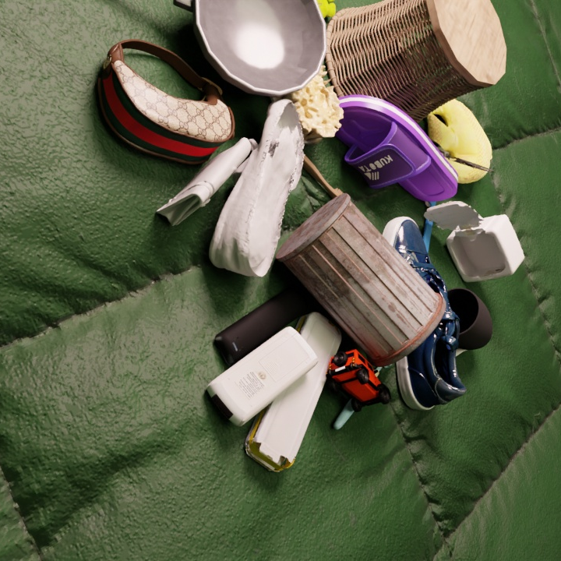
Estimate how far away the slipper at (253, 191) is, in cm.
88.0
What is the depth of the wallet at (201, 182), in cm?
81.8
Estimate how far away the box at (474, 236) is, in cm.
119.3
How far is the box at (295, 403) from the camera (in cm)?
88.7
